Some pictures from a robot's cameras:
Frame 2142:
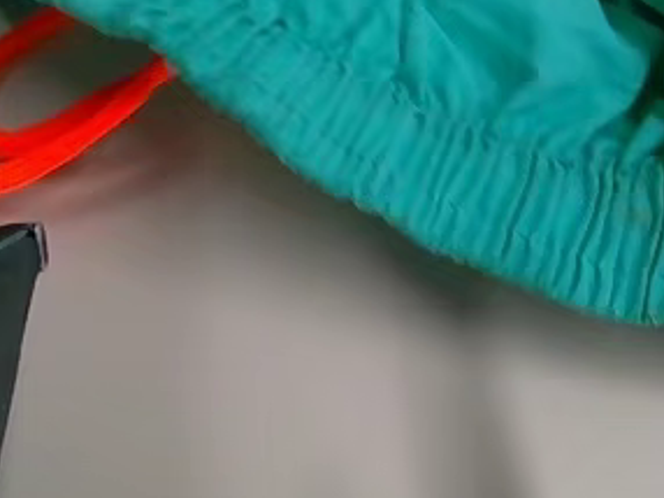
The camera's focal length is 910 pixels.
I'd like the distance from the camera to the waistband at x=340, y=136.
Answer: about 13.1cm
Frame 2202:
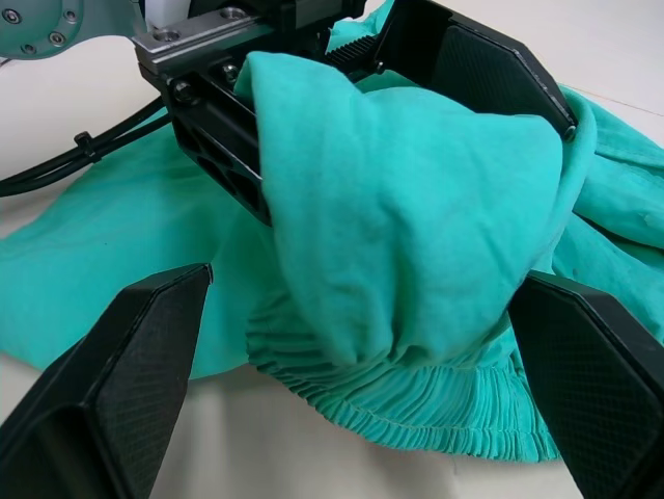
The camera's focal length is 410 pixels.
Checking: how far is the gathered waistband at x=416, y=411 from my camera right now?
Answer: about 12.0cm
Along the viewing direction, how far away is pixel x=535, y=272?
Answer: about 8.9cm
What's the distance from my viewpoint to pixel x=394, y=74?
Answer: about 16.6cm
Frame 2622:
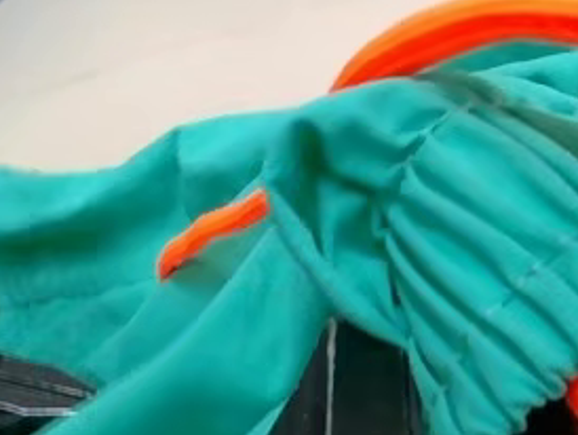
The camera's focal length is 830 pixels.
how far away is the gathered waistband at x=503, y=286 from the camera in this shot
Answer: about 6.6cm
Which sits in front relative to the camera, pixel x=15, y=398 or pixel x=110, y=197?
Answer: pixel x=15, y=398
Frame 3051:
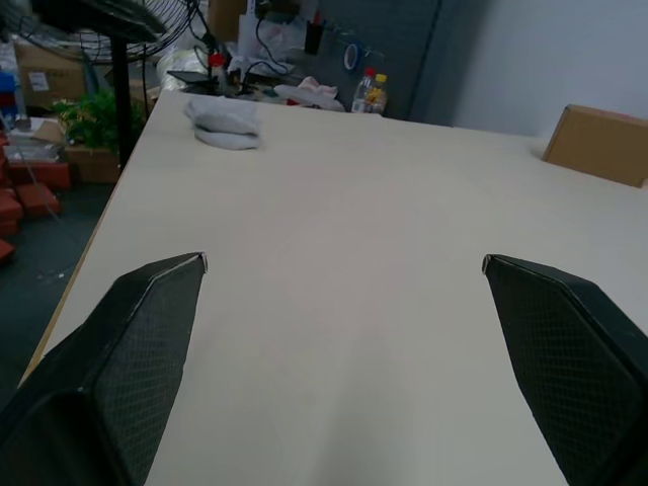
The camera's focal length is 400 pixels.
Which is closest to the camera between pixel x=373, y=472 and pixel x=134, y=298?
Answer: pixel x=134, y=298
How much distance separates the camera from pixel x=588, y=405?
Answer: about 6.4cm
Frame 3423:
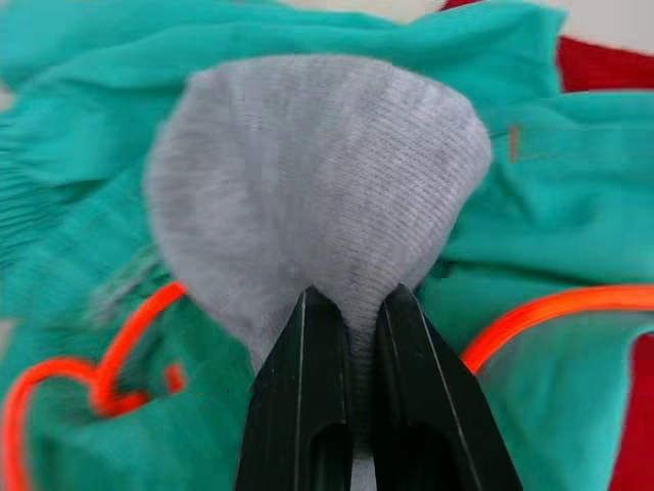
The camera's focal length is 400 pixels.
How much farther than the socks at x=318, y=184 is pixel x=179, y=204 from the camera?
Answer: about 2.9cm
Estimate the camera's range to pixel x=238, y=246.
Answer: about 10.1cm
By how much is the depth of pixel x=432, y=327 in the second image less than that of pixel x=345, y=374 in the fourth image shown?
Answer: 10.3cm
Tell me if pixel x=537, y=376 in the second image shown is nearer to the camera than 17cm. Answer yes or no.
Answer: yes
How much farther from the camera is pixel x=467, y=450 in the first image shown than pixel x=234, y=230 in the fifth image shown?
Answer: 3.5cm
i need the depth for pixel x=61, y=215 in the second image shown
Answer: about 18.3cm
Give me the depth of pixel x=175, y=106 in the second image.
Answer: about 10.4cm
